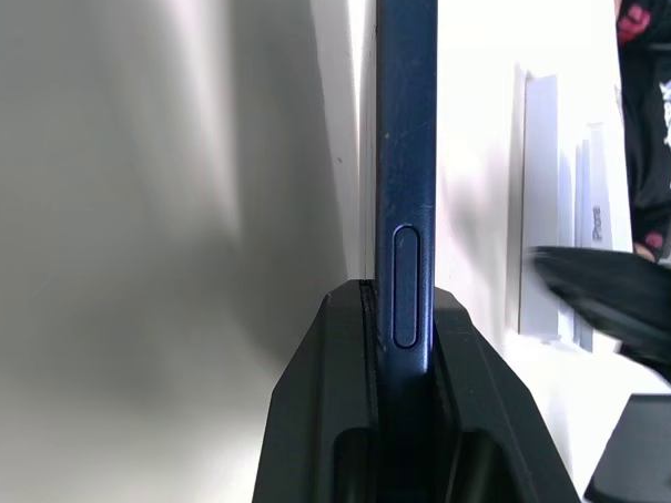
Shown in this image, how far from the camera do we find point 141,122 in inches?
3.52

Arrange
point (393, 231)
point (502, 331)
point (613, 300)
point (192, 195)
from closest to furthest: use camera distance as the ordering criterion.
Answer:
1. point (393, 231)
2. point (192, 195)
3. point (613, 300)
4. point (502, 331)

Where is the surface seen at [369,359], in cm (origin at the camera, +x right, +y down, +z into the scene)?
(0.5, 1.7, 6.8)

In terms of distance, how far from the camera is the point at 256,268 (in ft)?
0.355

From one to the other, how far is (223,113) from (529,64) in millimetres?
267

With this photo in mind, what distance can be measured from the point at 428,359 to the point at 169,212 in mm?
61

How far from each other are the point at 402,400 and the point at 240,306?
5.2cm

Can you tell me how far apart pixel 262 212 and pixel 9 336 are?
58mm

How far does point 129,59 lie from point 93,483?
0.082 meters

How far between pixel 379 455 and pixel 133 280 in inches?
2.23

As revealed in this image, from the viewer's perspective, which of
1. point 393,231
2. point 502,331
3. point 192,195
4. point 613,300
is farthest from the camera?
point 502,331

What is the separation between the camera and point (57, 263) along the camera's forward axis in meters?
0.077

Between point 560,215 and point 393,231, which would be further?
point 560,215

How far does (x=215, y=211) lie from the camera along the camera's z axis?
10.1 cm

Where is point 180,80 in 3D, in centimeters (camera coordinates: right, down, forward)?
(-3.4, -3.8, 9.7)

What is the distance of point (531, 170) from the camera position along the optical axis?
0.273 metres

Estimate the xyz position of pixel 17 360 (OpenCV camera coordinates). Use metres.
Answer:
(-0.053, 0.018, 0.072)

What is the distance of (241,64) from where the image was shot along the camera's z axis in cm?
11.0

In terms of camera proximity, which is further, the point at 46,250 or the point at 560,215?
the point at 560,215

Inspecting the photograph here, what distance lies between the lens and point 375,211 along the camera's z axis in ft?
0.225

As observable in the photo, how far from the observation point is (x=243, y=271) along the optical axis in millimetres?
105

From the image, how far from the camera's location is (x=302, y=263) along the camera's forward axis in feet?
0.392
